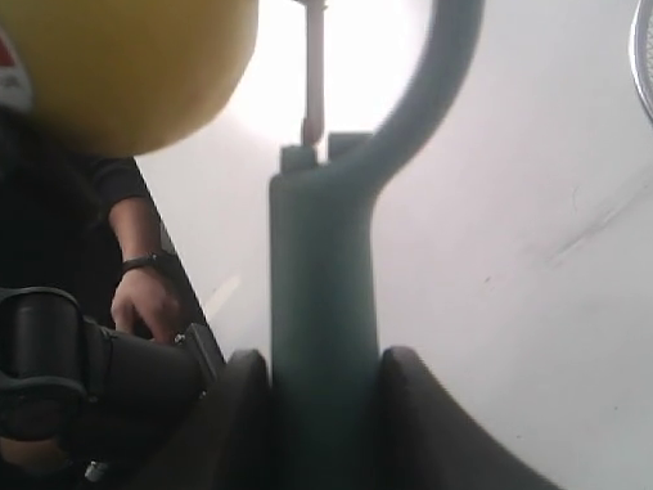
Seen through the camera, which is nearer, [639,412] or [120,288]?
[639,412]

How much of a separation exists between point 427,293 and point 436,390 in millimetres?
293

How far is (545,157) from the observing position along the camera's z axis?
370 millimetres

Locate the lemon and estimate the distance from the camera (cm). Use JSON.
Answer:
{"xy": [94, 44], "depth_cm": 9.2}

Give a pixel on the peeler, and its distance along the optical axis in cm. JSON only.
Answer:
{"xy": [324, 327], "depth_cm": 10.2}

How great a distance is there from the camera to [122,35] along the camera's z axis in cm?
9.3

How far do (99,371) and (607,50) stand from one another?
0.374 meters

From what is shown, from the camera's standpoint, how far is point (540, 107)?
38.7 cm

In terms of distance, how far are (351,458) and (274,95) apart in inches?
20.69

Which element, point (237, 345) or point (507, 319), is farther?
point (237, 345)

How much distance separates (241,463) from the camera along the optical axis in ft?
0.288

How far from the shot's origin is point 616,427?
0.290 m

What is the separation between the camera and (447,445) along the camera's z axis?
8.2 centimetres

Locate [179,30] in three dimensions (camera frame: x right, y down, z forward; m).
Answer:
(-0.023, -0.033, 0.098)

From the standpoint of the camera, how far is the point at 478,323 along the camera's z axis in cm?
35.7

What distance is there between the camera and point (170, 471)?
7.9cm

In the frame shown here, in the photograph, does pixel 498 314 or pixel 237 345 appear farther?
pixel 237 345

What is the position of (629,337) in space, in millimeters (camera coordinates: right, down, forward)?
(140, 43, 301)
